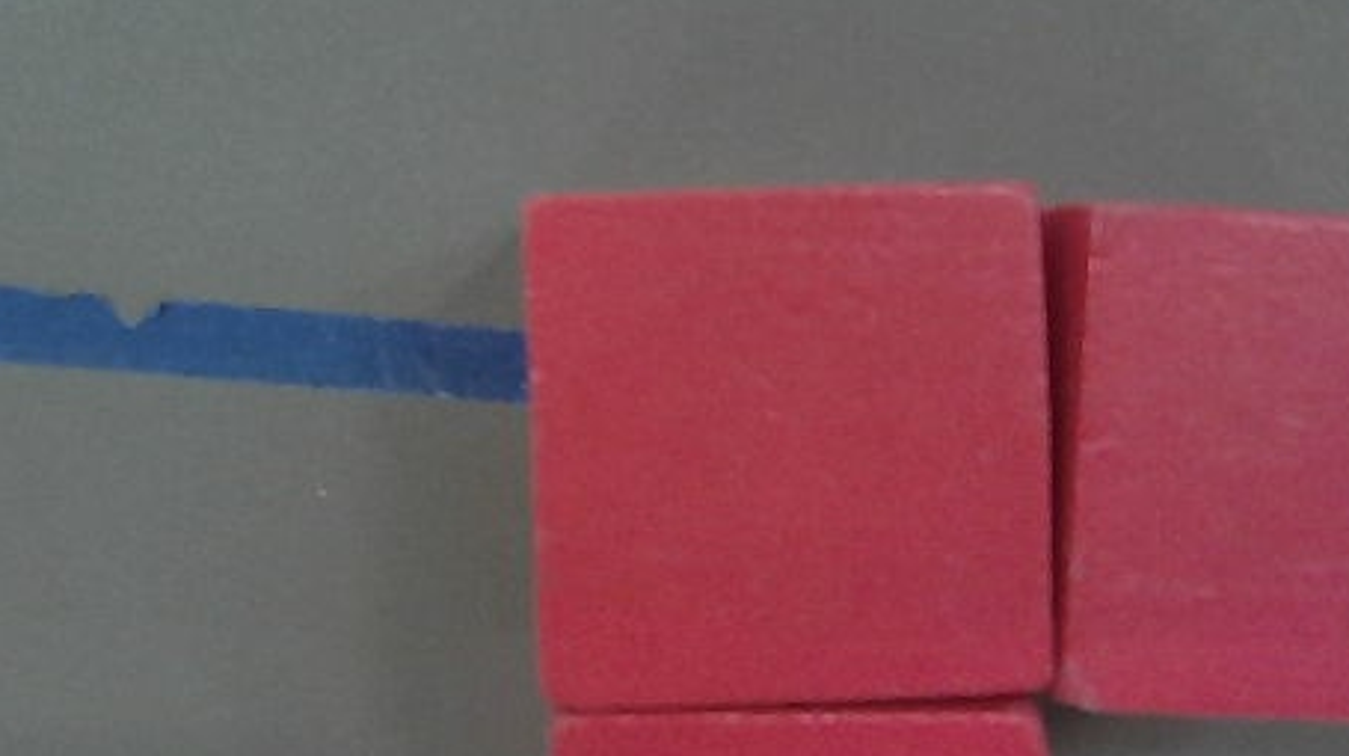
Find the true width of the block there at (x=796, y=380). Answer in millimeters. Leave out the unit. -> 50
